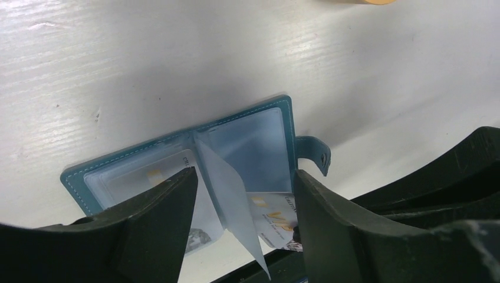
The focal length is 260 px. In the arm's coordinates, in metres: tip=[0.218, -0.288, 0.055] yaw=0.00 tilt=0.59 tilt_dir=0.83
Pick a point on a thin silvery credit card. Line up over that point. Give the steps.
Thin silvery credit card: pixel (273, 209)
Spot straight below the gripper: (226, 146)
Error right in the picture ≈ 0.019 m
Error up in the picture ≈ -0.033 m
Picture right, in the arm's axes = (cos(yaw), sin(yaw)) = (cos(0.00), sin(0.00)) = (1.000, 0.000)
Picture up, in the arm's axes = (-sin(yaw), cos(yaw)) = (0.000, 1.000)
Move = error right × picture right + error up × picture up = 0.019 × (1.000, 0.000) + (-0.033) × (0.000, 1.000) = (0.019, -0.033) m
Goal = tip + move = (0.218, -0.288) + (0.019, -0.033) = (0.237, -0.321) m
Length of the move = √(0.019² + (-0.033)²) = 0.038 m
Lined up before the move (within 0.02 m)? 0.038 ≥ 0.02, so no
